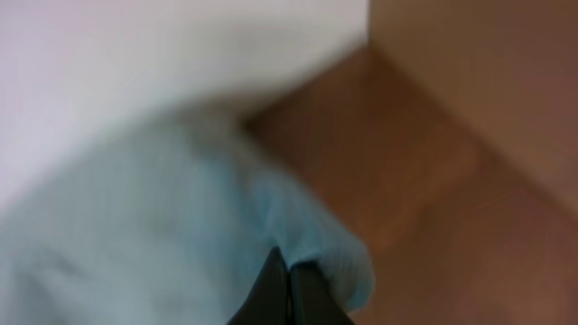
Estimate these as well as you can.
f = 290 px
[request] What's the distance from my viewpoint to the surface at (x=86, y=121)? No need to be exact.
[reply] 17 in.
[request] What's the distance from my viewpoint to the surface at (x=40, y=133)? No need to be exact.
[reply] 16 in.
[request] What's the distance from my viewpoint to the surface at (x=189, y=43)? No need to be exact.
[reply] 17 in.
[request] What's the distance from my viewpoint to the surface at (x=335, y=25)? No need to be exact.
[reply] 21 in.
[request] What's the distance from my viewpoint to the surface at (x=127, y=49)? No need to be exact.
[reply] 15 in.
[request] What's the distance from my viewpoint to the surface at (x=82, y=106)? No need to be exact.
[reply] 16 in.
